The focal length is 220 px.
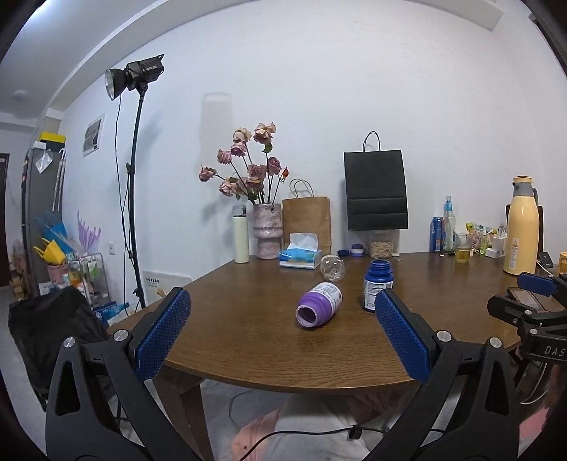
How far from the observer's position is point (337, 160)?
945 millimetres

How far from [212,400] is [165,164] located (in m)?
1.304

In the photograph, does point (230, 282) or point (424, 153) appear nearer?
point (230, 282)

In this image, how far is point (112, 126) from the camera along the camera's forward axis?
1226 millimetres

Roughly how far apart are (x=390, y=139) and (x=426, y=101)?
347 millimetres

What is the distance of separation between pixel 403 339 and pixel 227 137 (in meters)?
1.142

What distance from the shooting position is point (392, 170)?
0.777m

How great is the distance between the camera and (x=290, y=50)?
0.931 metres

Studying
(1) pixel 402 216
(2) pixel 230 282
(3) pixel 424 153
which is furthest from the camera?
(3) pixel 424 153

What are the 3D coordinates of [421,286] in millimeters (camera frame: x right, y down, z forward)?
(372, 162, 483)

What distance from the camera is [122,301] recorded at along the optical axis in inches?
51.94

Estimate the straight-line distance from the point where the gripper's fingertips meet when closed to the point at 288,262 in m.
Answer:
0.652

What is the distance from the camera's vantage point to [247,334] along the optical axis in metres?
0.335

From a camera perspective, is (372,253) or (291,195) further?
(291,195)

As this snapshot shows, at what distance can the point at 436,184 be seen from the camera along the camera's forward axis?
33.59 inches

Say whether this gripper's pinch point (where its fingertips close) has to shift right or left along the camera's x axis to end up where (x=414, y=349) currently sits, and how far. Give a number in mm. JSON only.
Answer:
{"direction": "right", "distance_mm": 52}

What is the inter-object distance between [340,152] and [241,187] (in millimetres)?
470

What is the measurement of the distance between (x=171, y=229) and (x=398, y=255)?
1.193 m

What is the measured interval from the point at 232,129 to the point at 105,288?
1624 mm

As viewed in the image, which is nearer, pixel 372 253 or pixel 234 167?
pixel 372 253

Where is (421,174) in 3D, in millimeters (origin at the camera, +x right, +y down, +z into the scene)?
(667, -247, 867)

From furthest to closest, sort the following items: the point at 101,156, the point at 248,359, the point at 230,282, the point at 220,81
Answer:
the point at 101,156
the point at 220,81
the point at 230,282
the point at 248,359

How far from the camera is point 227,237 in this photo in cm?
108.7

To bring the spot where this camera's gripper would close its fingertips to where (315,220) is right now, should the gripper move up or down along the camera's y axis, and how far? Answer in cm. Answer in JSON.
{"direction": "up", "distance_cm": 5.8}

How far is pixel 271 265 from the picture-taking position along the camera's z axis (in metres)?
0.824

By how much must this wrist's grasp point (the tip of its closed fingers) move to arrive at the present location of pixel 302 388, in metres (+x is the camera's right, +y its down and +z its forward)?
(0.024, 0.158, 0.076)

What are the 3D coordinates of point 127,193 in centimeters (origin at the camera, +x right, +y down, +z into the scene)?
(-106.4, -22.4, 121.5)
